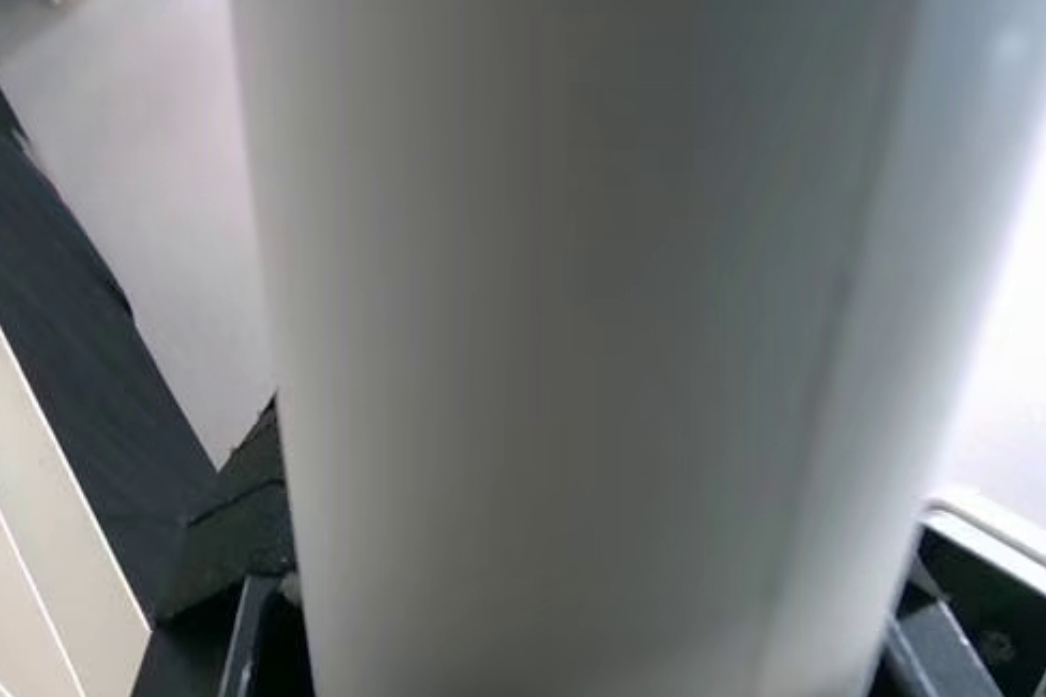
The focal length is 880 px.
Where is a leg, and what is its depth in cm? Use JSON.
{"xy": [603, 232], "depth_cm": 4.3}
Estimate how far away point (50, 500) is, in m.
0.311
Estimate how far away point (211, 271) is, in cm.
68.9
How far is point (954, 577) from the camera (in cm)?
24.2
